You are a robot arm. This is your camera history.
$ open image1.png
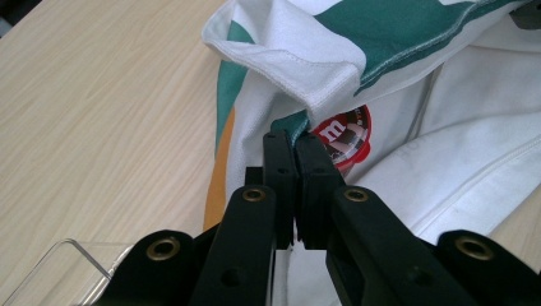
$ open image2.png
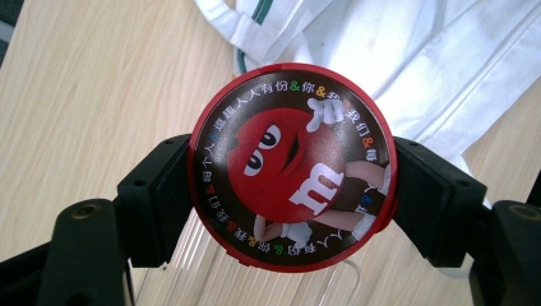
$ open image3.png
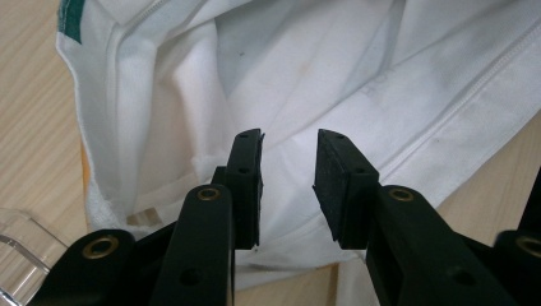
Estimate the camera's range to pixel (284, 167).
16.1 cm.
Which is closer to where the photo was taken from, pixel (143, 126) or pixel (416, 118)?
Pixel (143, 126).
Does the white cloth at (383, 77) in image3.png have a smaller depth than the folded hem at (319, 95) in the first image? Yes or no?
No.
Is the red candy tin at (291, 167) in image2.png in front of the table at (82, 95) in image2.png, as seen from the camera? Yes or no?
Yes.
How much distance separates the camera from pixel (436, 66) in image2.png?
24.4 cm.
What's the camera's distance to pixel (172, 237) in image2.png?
7.0 cm.
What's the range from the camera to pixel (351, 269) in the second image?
27.1 cm.
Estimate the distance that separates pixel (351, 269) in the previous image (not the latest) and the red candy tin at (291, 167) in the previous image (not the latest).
23.6 cm.
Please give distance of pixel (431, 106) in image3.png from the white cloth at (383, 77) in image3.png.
3.7 cm.
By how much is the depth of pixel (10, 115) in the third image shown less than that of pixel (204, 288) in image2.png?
10.5 cm.
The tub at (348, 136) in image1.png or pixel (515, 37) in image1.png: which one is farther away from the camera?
Pixel (515, 37) in image1.png.
